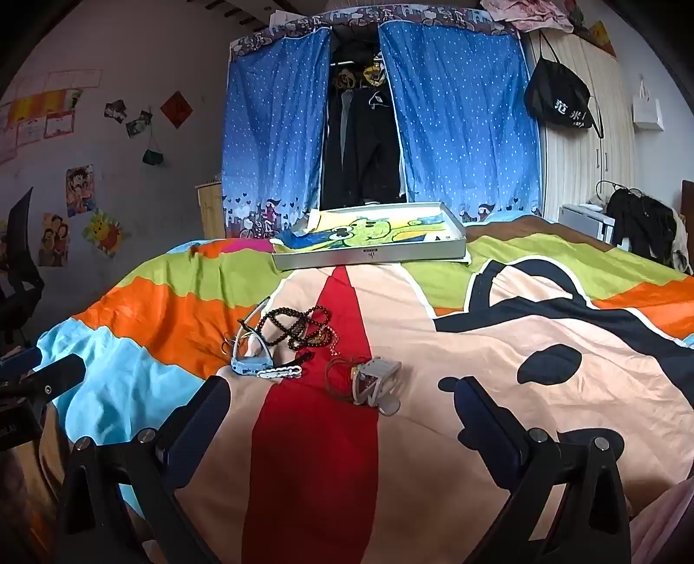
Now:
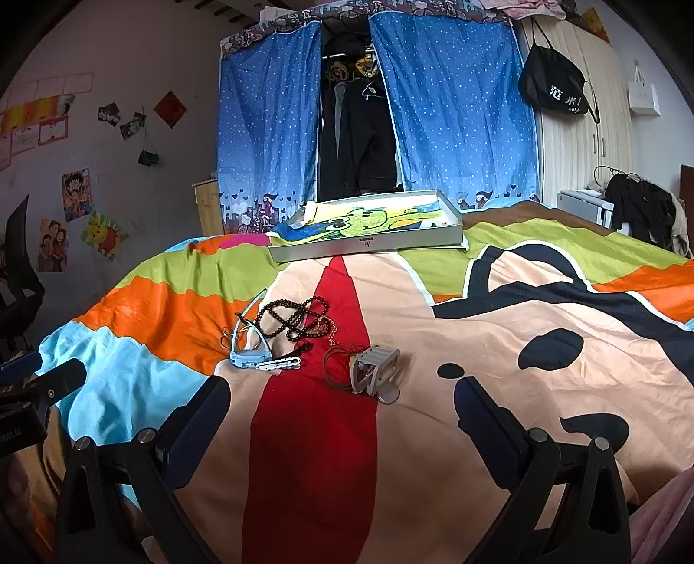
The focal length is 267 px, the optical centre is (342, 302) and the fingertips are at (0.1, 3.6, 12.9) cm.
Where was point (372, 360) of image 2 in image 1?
[374, 372]
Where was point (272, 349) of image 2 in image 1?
[273, 357]
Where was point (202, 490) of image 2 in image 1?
[203, 497]
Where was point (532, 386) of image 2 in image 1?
[530, 401]
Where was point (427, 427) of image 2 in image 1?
[427, 440]
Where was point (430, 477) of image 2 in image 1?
[429, 490]
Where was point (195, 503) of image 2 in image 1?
[196, 510]
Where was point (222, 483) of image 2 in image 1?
[223, 490]
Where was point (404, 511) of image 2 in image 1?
[402, 523]
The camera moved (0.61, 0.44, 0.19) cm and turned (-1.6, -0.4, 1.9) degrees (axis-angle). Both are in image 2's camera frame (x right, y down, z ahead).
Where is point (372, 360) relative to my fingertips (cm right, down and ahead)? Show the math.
Match in image 1: (374, 372)
Lens distortion: small
Without the rotation = (374, 372) rotated by (1.6, 0.4, -1.9) degrees = (378, 363)
Parallax in x = 378 - 372 = 6 px, too small to triangulate
Estimated depth ~ 25.9 cm
Right of the camera ~ 3.0 cm
Down from the camera ~ 5.8 cm
From the fingertips = (right, down, depth) - fingertips = (3.0, 5.8, 25.9) - (0.1, 3.6, 12.9) = (2.9, 2.2, 13.0) cm
Is that point where the fingertips would close? no
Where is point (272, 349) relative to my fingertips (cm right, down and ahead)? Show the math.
Match in image 1: (273, 357)
Lens distortion: small
Without the rotation = (273, 357) rotated by (1.6, 0.4, -1.9) degrees = (277, 351)
Parallax in x = 277 - 272 = 5 px, too small to triangulate
Estimated depth ~ 36.1 cm
Right of the camera ~ -9.9 cm
Down from the camera ~ 6.6 cm
From the fingertips = (right, down, depth) - fingertips = (-9.9, 6.6, 36.1) - (0.1, 3.6, 12.9) = (-10.0, 3.0, 23.2) cm
Is that point where the fingertips would close? no
